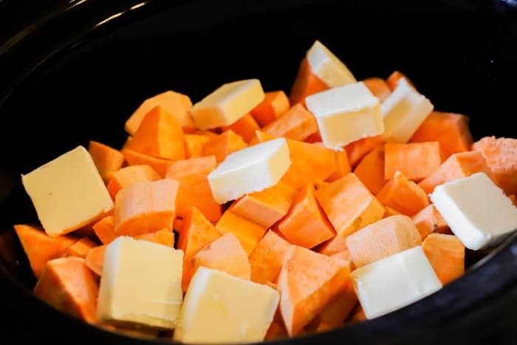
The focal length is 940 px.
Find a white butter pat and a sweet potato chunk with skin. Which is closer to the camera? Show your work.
White butter pat: at (67, 192), depth ~ 40.3 cm
Sweet potato chunk with skin: at (309, 286), depth ~ 35.7 cm
Comparison: 35.7 < 40.3
Closer to the camera: sweet potato chunk with skin
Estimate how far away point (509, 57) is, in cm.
43.2
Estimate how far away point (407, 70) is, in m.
0.477
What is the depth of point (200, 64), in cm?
46.8
